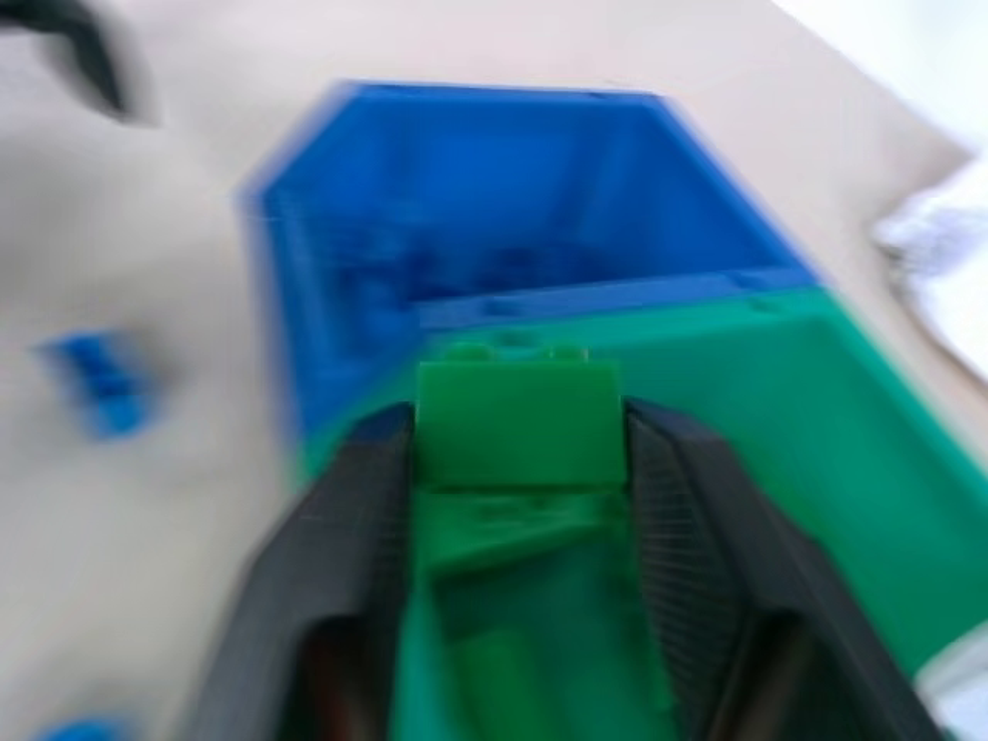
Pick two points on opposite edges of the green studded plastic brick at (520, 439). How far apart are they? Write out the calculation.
True size ≈ 1.9 cm
Endpoints: (520, 360), (520, 487)
Size in pixels = 487 - 360 = 127 px
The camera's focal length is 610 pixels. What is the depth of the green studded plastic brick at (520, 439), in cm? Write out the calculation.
Depth = focal length · true size / size in pixels = 610 · 1.9 / 127 = 9.1 cm
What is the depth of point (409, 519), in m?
0.084
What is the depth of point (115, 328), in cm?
23.7
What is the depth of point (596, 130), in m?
0.245
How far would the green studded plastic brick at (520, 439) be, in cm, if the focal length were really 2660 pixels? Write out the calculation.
Depth = focal length · true size / size in pixels = 2660 · 1.9 / 127 = 39.8 cm
